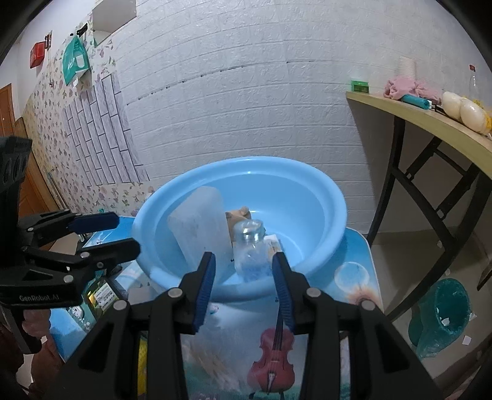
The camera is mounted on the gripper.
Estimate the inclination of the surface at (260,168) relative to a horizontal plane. ~59°
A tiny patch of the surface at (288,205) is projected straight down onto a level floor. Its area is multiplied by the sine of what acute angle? ~24°
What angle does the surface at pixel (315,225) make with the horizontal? ~73°
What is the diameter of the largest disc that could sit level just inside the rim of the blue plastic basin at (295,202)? ~0.238 meters
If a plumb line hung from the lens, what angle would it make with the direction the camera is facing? ~57°
